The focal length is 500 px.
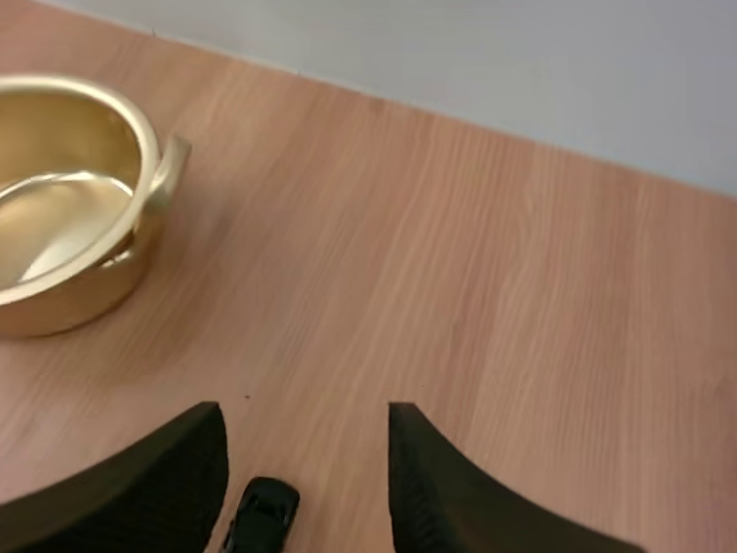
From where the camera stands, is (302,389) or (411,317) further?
(411,317)

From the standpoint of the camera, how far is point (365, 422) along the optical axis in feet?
0.893

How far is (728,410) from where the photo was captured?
0.289 metres

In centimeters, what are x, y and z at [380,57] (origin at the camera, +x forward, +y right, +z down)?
(38.2, 0.9, -16.6)

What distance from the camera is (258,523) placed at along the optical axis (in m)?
0.227

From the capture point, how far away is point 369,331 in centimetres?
30.1

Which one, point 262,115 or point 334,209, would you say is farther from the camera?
point 262,115

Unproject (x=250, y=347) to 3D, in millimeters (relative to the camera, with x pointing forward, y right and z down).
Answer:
(291, -69, 42)

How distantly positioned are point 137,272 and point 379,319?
145mm

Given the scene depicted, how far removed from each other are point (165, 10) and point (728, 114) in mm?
427

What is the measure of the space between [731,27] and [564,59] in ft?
0.297

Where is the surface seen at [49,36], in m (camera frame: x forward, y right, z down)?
(0.425, -0.272, -0.205)

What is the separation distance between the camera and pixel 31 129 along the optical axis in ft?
1.007

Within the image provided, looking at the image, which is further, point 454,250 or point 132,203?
point 454,250

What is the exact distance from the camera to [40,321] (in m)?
0.259

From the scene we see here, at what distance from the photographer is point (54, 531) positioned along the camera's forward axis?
2.28 inches

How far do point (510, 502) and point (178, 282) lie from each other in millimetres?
279

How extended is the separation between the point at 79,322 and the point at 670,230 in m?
0.394

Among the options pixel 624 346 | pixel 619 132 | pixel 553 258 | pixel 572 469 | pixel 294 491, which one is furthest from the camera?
pixel 619 132

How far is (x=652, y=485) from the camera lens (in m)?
0.264

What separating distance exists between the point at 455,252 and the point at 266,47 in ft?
0.763

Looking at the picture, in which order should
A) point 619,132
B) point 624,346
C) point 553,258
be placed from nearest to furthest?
point 624,346 < point 553,258 < point 619,132

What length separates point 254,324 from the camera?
29.9 cm
